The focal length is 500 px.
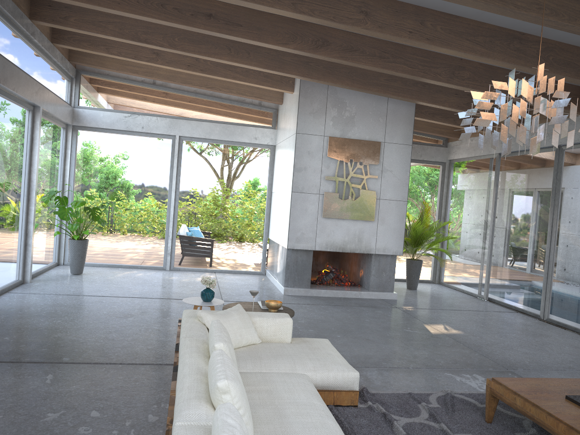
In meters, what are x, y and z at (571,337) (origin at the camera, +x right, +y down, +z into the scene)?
(3.83, 1.64, 6.83)

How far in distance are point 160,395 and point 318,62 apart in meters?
5.52

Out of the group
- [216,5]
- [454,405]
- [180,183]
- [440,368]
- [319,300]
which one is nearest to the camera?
[454,405]

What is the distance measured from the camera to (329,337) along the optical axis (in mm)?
5879

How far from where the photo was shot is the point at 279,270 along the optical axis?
8987 mm

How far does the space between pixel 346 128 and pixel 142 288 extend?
423cm

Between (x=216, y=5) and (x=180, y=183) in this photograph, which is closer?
(x=216, y=5)

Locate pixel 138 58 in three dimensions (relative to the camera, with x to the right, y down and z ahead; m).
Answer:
(-2.47, -2.60, 8.18)

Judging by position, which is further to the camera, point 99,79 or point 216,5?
point 99,79

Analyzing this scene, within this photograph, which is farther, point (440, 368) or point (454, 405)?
point (440, 368)

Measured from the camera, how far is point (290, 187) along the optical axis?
842cm

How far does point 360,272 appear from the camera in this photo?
9269 millimetres

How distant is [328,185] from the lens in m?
8.40

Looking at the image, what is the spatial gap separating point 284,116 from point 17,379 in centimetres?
677

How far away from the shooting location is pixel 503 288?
899 centimetres

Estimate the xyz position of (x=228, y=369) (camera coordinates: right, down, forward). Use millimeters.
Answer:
(-317, 784, 2588)

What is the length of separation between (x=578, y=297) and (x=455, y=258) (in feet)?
11.0

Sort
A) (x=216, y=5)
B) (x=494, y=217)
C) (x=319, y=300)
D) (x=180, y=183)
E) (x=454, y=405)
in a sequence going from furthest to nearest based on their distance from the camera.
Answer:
(x=180, y=183), (x=494, y=217), (x=319, y=300), (x=216, y=5), (x=454, y=405)

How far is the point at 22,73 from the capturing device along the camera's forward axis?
673cm

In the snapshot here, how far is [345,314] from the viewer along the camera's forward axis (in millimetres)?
7177

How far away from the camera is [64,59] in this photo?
8718mm

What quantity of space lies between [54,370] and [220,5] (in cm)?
451

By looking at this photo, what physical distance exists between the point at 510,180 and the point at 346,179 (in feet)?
10.0
